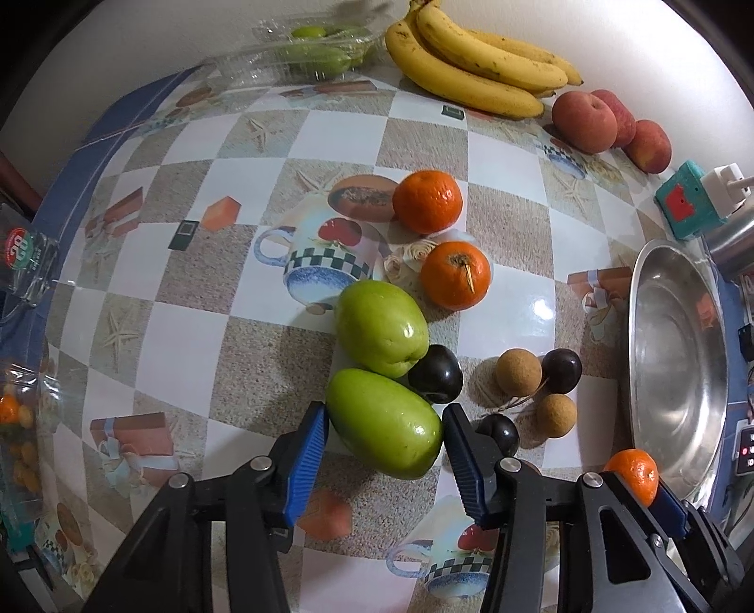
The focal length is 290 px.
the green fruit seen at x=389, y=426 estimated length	51 millimetres
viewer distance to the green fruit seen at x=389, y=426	103 millimetres
